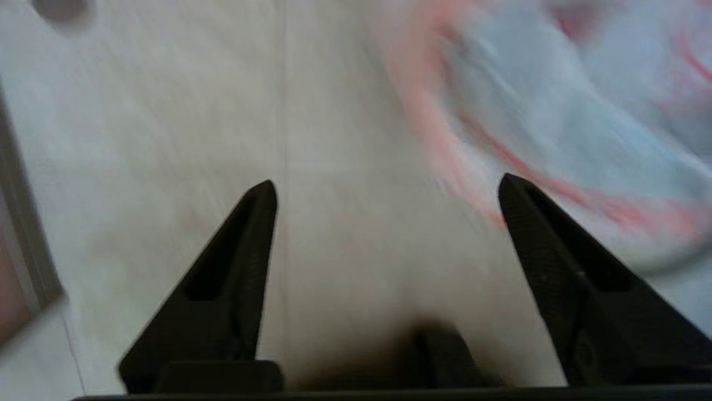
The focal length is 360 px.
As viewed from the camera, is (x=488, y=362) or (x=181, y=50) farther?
(x=488, y=362)

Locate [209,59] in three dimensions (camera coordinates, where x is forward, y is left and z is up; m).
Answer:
(0.398, 0.163, 0.161)

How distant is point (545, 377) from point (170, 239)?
0.638m

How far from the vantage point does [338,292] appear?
1.689 feet

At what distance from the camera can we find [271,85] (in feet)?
1.356

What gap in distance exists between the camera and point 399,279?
517 millimetres

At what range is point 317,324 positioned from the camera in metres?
0.530

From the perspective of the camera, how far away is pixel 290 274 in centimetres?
49.8

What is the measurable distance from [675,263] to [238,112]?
67.3cm

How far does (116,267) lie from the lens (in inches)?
18.58

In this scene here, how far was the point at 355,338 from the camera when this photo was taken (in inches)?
21.45

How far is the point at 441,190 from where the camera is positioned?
18.72 inches

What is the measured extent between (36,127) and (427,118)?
455 mm

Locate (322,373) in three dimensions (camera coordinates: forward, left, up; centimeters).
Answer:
(56.2, 5.3, -26.4)

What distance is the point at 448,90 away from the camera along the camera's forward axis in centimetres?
43.3

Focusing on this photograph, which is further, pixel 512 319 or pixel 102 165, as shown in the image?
pixel 512 319

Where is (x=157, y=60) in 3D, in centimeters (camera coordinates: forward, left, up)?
(39.4, 21.9, 15.9)

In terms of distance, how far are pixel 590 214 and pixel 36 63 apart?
0.705 m

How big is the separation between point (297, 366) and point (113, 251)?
12.05 inches

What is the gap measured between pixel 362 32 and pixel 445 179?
0.206m

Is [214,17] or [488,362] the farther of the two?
[488,362]
